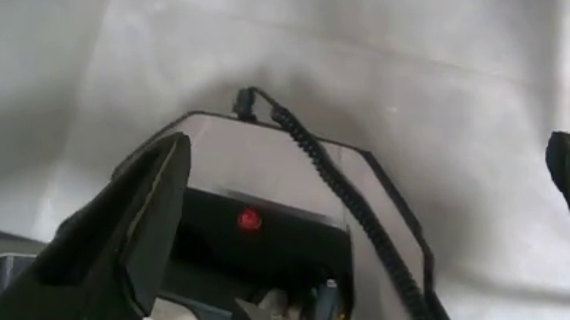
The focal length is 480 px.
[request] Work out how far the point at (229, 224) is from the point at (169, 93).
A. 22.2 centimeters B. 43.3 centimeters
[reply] B. 43.3 centimeters
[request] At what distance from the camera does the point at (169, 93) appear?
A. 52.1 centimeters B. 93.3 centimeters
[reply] B. 93.3 centimeters
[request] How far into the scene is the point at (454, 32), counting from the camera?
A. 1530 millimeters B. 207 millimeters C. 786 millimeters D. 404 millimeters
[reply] C. 786 millimeters
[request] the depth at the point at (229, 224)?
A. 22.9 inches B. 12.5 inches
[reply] A. 22.9 inches
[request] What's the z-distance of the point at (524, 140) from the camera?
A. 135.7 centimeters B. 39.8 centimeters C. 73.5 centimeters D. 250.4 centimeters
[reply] C. 73.5 centimeters
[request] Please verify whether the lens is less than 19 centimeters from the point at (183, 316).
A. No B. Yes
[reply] A. No
